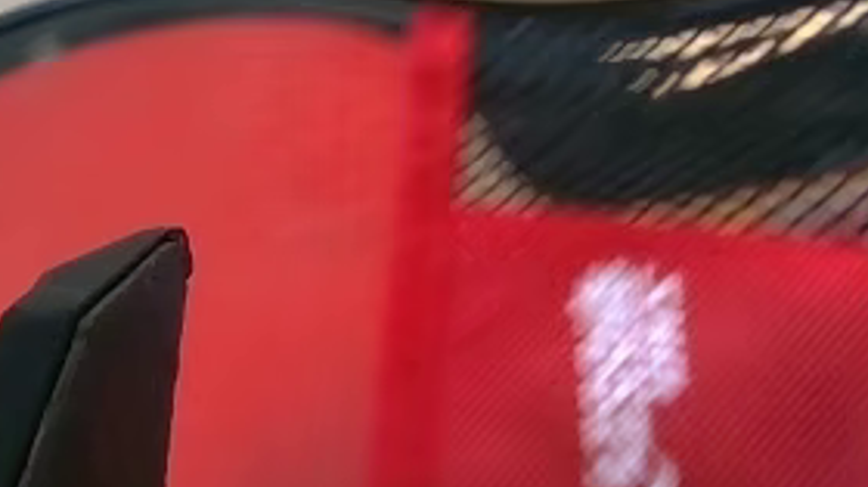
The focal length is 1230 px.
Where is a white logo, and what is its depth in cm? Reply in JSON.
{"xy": [624, 305], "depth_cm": 20.5}
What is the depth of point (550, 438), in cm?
19.4
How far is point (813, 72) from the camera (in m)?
0.228
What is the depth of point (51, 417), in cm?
9.1
